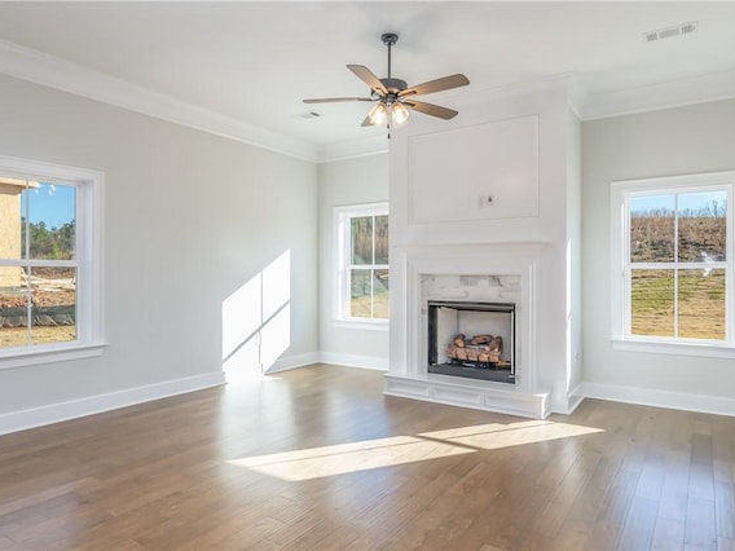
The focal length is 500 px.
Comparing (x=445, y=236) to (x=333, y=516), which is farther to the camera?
(x=445, y=236)

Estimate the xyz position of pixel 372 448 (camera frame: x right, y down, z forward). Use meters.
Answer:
(0.03, 1.26, 3.65)

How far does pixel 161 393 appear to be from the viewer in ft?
16.7

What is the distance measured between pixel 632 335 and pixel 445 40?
3.40 metres

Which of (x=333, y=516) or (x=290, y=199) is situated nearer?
(x=333, y=516)

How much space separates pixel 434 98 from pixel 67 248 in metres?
3.73

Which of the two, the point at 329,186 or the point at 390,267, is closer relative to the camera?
the point at 390,267

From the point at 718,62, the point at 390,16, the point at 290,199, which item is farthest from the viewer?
the point at 290,199

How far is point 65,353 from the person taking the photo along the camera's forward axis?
4.35 m

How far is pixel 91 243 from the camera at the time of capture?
456 cm

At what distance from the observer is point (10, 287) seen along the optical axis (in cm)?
411

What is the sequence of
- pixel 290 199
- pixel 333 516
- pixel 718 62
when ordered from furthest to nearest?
pixel 290 199 > pixel 718 62 > pixel 333 516

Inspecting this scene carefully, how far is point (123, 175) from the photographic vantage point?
15.7ft

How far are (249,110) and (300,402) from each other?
317 cm

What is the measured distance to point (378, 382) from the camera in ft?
19.2

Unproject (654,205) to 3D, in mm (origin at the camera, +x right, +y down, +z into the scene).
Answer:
(2825, -695, 4956)

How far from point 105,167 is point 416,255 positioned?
10.2 feet

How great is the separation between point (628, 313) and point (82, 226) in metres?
5.33

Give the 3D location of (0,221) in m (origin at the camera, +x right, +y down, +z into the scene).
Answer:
(-2.96, -0.43, 4.05)

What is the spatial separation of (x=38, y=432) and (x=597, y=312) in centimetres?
518

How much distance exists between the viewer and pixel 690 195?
4.78 meters

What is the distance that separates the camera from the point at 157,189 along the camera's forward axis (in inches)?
201

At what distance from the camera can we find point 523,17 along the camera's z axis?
3508 millimetres
